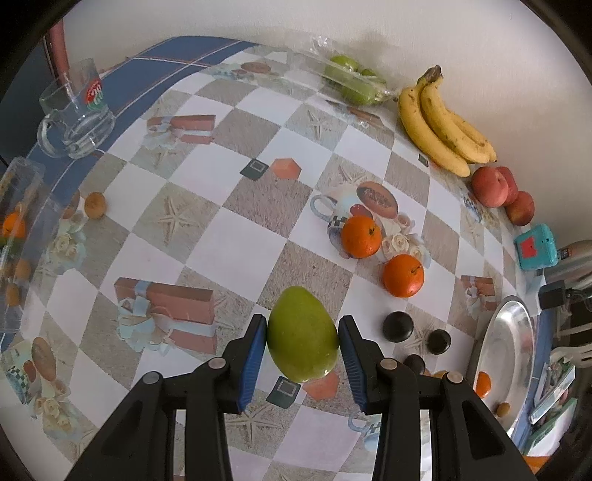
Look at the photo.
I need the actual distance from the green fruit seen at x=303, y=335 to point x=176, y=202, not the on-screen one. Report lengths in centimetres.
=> Roughly 16.5 centimetres.
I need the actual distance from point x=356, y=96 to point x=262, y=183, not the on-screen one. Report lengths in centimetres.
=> Roughly 21.8 centimetres.
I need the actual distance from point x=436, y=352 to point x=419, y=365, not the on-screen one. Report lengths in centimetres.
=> Roughly 3.2 centimetres.
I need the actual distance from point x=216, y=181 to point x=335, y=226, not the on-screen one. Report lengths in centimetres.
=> Roughly 12.2 centimetres.
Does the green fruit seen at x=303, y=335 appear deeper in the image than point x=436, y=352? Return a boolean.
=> False
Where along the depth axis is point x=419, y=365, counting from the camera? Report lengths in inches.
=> Roughly 6.9 inches.
